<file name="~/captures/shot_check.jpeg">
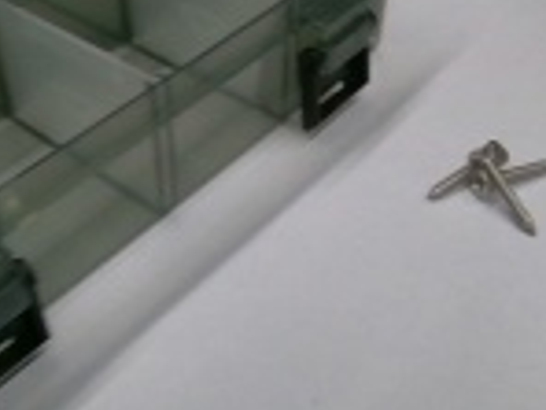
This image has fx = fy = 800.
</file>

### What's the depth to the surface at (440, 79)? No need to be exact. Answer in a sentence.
The distance from the camera to the surface at (440, 79) is 246 mm.

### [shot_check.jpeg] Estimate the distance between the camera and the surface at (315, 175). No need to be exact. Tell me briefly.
The surface at (315, 175) is at a depth of 215 mm.

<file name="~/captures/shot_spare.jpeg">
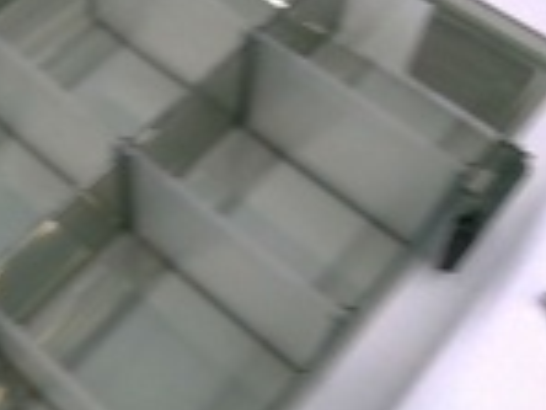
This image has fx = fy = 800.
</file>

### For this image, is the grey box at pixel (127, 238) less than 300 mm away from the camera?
yes

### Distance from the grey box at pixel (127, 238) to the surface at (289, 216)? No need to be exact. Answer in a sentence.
The real-world distance between the surface at (289, 216) and the grey box at pixel (127, 238) is approximately 46 mm.

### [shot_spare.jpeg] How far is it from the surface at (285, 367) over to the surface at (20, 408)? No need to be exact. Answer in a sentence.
Measured in 3D, the distance from the surface at (285, 367) to the surface at (20, 408) is 67 mm.

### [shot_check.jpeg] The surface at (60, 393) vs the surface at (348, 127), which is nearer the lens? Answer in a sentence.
From the camera's viewpoint, the closer of the surface at (60, 393) and the surface at (348, 127) is the surface at (60, 393).

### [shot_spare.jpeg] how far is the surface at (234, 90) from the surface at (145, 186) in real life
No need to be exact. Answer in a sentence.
The surface at (234, 90) lies at a distance from the surface at (145, 186) of about 47 mm.

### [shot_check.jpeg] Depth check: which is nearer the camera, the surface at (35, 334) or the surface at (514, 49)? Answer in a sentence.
Of the surface at (35, 334) and the surface at (514, 49), the shallower in depth is the surface at (35, 334).

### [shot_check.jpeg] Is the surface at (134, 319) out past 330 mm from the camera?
no

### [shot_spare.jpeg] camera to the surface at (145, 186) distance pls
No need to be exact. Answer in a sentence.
The surface at (145, 186) lies at roughly 192 mm from the camera.

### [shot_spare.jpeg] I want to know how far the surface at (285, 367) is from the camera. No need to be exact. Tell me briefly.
The surface at (285, 367) is at a depth of 207 mm.

